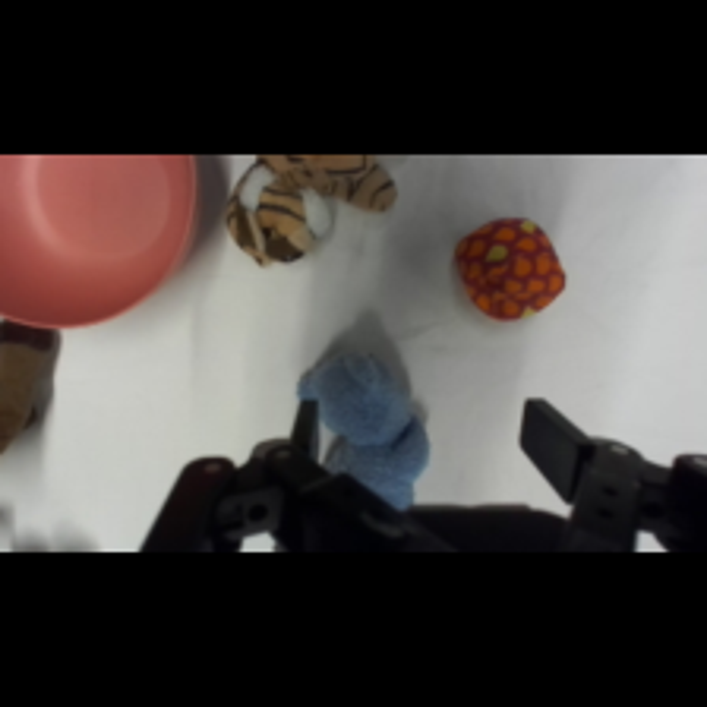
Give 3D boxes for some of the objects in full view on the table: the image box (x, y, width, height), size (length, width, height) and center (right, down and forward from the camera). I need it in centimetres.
1. red patterned fabric ball: [454, 218, 111, 104], [6.7, 5.5, 4.8], [10.2, -5.5, 26.2] cm

